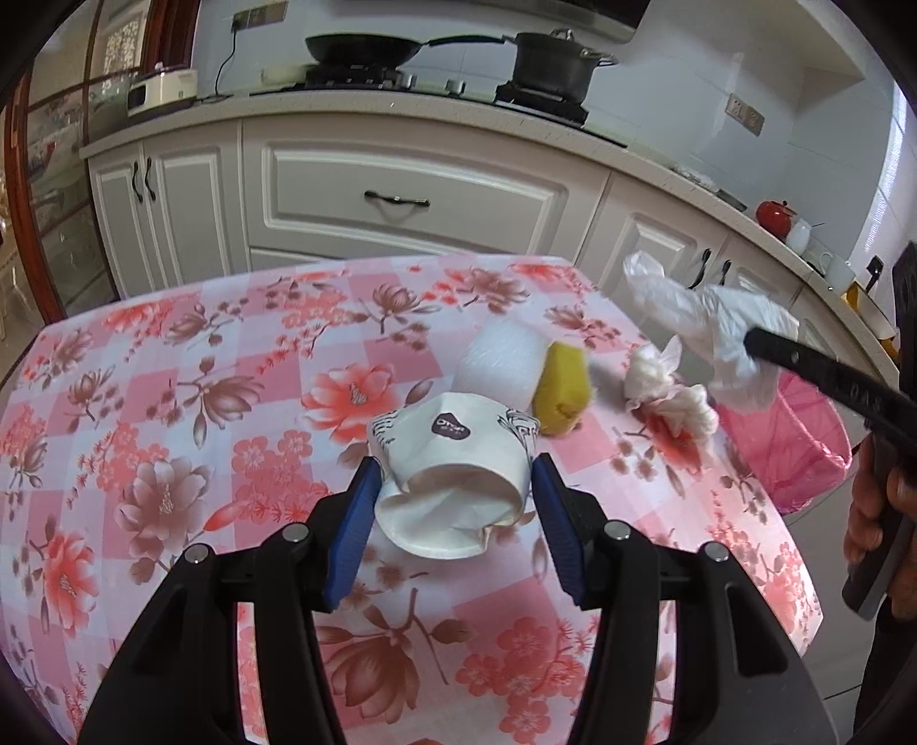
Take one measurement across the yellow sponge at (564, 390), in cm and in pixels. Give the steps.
True span ≈ 7.1 cm
Endpoints: (551, 435), (577, 347)
Apparent span = √((577 − 551)² + (435 − 347)²) = 92 px
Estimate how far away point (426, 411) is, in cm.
11.6
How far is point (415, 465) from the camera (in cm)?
10.2
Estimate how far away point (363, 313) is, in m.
0.329
